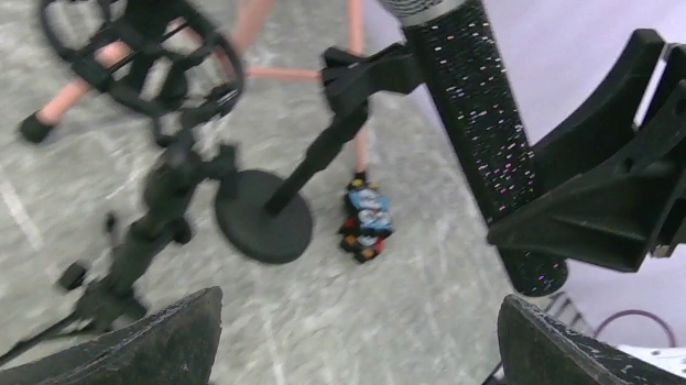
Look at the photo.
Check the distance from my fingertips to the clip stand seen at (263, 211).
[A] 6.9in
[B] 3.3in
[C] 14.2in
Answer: [C]
